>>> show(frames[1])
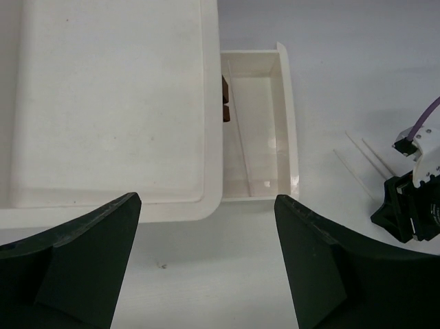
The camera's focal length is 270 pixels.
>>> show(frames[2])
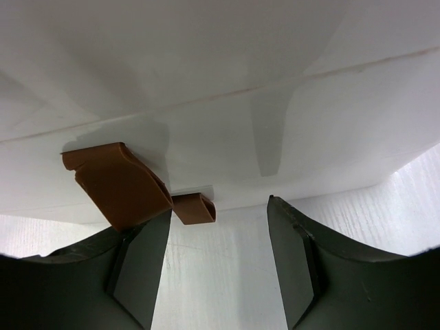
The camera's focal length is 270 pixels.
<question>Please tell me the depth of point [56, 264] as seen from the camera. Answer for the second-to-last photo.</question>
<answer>2.9 inches</answer>
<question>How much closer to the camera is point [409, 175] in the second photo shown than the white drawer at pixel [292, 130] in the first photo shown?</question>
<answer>9.6 inches</answer>
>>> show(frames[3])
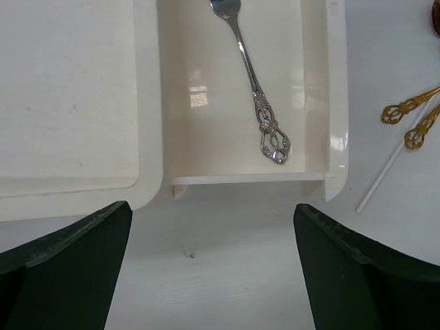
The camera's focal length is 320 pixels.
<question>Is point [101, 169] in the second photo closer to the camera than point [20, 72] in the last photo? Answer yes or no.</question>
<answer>yes</answer>
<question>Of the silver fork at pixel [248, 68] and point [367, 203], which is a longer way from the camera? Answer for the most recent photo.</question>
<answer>point [367, 203]</answer>
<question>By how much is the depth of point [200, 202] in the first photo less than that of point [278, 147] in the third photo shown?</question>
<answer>2.5 inches</answer>
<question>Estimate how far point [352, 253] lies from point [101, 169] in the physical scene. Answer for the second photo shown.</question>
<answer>2.9 inches</answer>
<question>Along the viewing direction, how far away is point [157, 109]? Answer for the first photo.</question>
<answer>9.1 inches</answer>
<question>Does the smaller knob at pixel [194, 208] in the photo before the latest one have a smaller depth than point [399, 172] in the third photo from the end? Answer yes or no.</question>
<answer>yes</answer>
